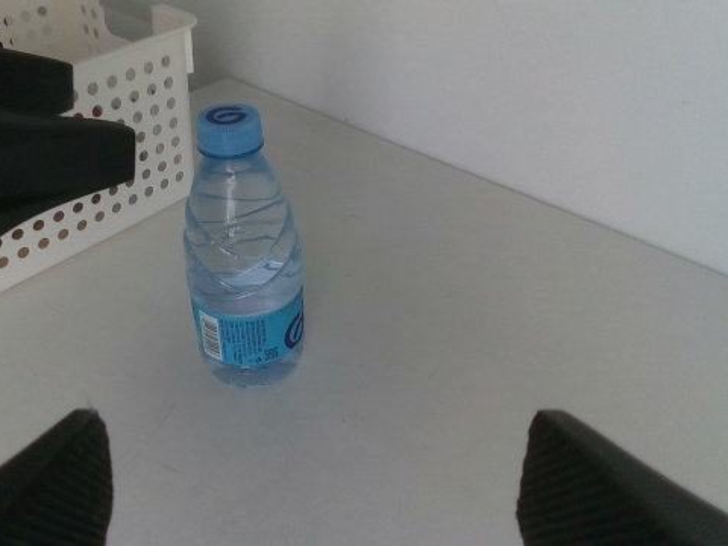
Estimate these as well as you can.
Q: Tell me how far the end effector's fingertips are from the dustbin at 134,94.
A: 41.6 cm
Q: Need to know: does aligning with the bottle at 244,258 require a leftward move of the jaws? Return a boolean.
A: True
Q: From the fingertips, how far forward (along the gripper axis) is the bottle at 244,258?
A: 22.0 cm
